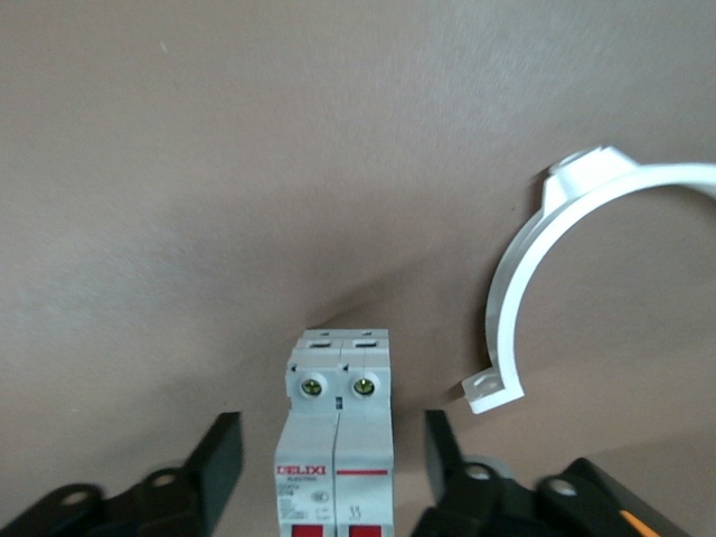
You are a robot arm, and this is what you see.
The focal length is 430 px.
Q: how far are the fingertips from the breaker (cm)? The separation between the fingertips and the breaker measures 3.6 centimetres.
